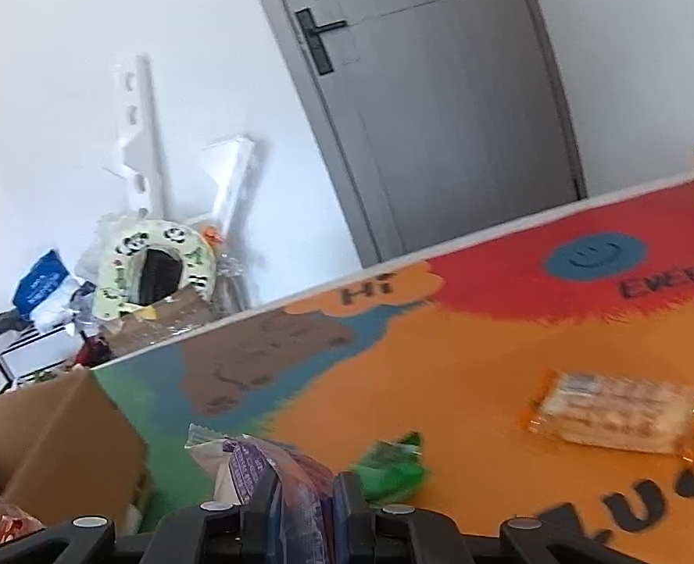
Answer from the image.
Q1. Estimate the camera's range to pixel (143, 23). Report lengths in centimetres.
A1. Roughly 172.5 centimeters from the viewpoint.

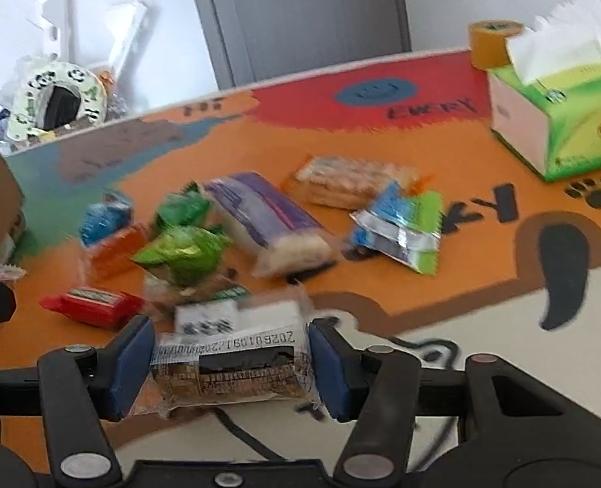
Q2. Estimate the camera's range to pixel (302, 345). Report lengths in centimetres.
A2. Roughly 13.0 centimeters from the viewpoint.

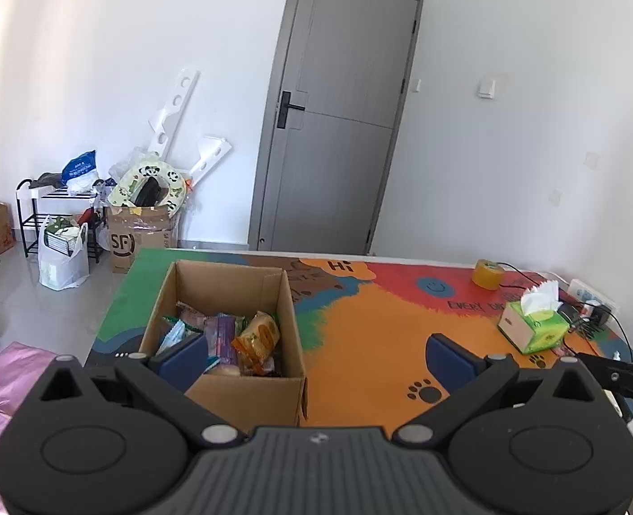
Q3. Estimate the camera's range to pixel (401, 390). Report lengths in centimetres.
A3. Roughly 41.1 centimeters from the viewpoint.

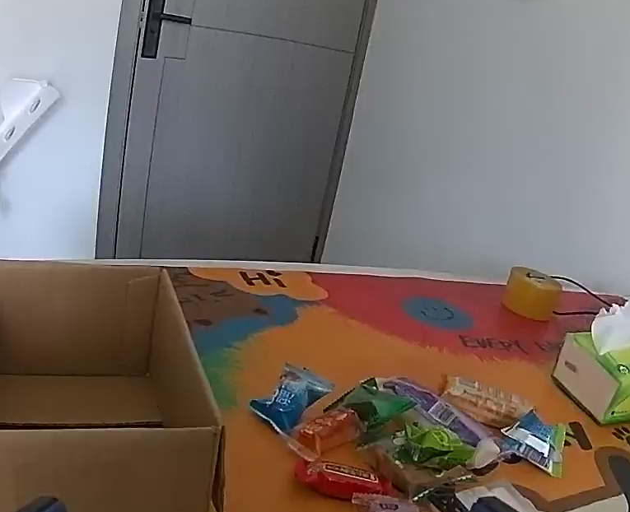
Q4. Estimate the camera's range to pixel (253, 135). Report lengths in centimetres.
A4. Roughly 215.0 centimeters from the viewpoint.

